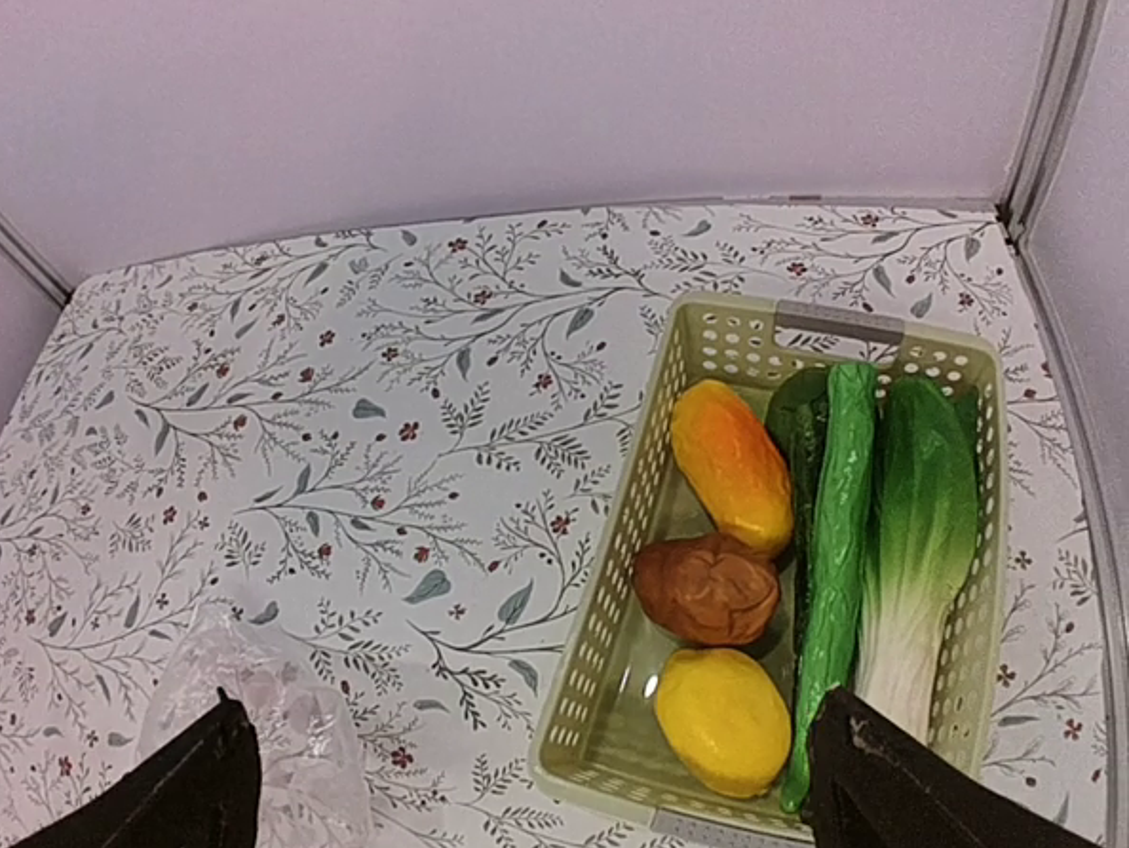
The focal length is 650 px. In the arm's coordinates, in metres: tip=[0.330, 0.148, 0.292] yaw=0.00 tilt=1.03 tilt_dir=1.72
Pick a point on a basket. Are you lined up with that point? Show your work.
Basket: pixel (603, 757)
Where the gripper would land if lowered vertically: (650, 762)
Error right in the image: about -0.026 m
Error up in the image: about 0.005 m
Image right, in the arm's axes = (cos(yaw), sin(yaw)) = (cos(0.00), sin(0.00)) = (1.000, 0.000)
Image up, in the arm's axes = (-sin(yaw), cos(yaw)) = (0.000, 1.000)
Move = error right * image right + error up * image up = -0.026 * (1.000, 0.000) + 0.005 * (0.000, 1.000) = (-0.026, 0.005) m
Target = tip + move = (0.330, 0.148) + (-0.026, 0.005) = (0.304, 0.153) m
Distance to move = sqrt((-0.026)^2 + 0.005^2) = 0.026 m
Lined up (within 0.02 m)? 0.026 >= 0.02, so no
